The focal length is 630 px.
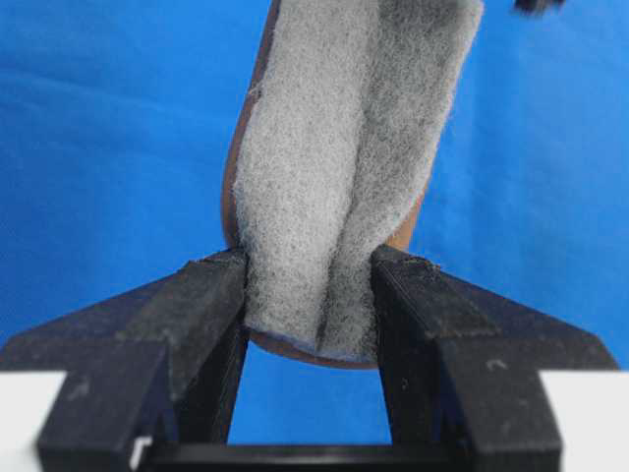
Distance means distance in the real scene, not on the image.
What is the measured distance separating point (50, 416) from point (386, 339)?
0.08 meters

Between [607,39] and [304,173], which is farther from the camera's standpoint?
[607,39]

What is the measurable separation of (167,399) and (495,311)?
5.4 centimetres

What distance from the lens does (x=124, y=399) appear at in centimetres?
7.2

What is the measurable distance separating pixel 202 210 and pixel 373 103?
0.18 metres

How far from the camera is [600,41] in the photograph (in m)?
0.36

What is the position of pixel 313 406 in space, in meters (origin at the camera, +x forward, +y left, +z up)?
(0.282, -0.004, -0.079)

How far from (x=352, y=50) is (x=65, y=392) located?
91 mm

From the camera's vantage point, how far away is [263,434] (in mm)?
276

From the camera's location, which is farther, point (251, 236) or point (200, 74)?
point (200, 74)

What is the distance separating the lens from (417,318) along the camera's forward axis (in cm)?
10.3

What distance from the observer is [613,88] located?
0.35 m

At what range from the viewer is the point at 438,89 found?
0.418ft

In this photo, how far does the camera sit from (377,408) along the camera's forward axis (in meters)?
0.28

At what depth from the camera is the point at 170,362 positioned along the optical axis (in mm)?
87

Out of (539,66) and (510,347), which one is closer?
(510,347)

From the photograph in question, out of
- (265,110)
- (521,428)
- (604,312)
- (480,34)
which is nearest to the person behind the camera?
(521,428)

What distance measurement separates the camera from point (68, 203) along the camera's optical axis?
0.971 ft

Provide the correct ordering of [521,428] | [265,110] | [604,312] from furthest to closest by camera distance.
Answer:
[604,312], [265,110], [521,428]

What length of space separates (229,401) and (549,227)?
0.24m

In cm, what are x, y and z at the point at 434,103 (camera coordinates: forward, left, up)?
(12.8, -2.7, 2.6)

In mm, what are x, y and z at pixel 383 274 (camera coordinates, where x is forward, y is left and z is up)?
(132, -17, -9)

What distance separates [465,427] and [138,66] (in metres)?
0.29
